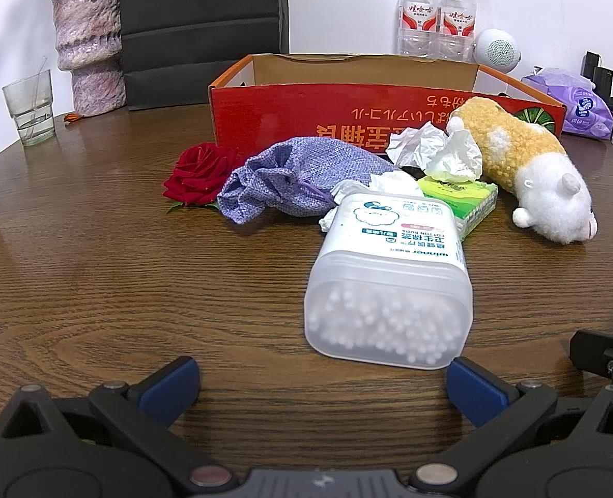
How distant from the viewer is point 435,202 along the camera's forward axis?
0.608ft

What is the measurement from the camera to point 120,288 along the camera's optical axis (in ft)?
0.648

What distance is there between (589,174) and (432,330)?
13.39 inches

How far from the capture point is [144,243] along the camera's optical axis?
0.233 m

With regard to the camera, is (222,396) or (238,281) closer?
(222,396)

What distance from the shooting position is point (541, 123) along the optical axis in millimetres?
293

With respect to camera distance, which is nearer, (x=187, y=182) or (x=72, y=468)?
(x=72, y=468)

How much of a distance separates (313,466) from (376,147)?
0.859ft

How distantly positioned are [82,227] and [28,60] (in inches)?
25.40

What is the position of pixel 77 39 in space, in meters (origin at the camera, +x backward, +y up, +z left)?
(-0.457, 0.328, 0.357)

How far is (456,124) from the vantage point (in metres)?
0.246

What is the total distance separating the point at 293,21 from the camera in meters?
0.562

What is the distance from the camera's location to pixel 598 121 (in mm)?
420

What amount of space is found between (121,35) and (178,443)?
60.5cm

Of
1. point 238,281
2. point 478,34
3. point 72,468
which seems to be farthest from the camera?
point 478,34

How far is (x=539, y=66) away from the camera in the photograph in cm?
56.1

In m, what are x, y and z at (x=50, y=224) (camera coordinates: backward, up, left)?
(-0.263, 0.022, 0.207)
